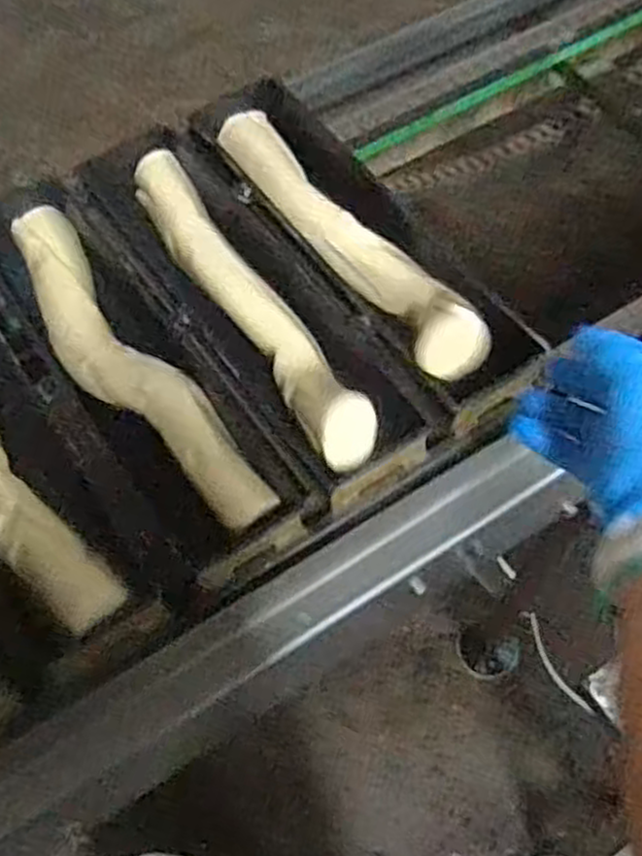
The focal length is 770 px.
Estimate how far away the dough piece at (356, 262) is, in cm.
62.9
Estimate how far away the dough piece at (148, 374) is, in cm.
60.6
